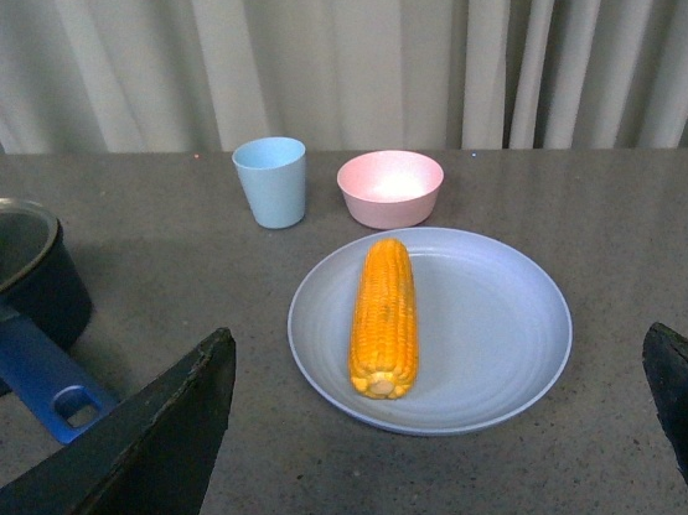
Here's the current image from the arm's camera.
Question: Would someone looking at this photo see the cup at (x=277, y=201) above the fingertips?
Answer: Yes.

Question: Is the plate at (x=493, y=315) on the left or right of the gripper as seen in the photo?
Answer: It's right for the plate at (x=493, y=315).

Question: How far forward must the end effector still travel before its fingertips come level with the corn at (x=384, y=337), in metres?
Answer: It's 0.186 m.

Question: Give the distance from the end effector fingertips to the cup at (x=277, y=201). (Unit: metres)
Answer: Around 0.442 m to the cup at (x=277, y=201).

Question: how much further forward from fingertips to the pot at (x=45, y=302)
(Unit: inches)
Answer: Approx. 8.6 in.

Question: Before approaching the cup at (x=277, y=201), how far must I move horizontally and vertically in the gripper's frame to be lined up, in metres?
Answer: It's 0.135 m left and 0.165 m down in the gripper's frame.

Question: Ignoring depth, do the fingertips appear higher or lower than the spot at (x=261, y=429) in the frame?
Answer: The fingertips are higher in the frame.

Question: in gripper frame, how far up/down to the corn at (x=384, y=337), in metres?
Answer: Move 0.170 m down.

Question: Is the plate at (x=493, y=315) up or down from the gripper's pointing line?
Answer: The gripper should go down.

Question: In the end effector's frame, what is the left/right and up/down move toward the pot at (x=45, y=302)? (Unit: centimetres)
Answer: In the gripper's own frame, pointing the fingers straight at the pot at (x=45, y=302) calls for a shift of 27.7 cm left and 16.6 cm down.

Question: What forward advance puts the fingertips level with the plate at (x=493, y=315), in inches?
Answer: 9.9 in from the fingertips.

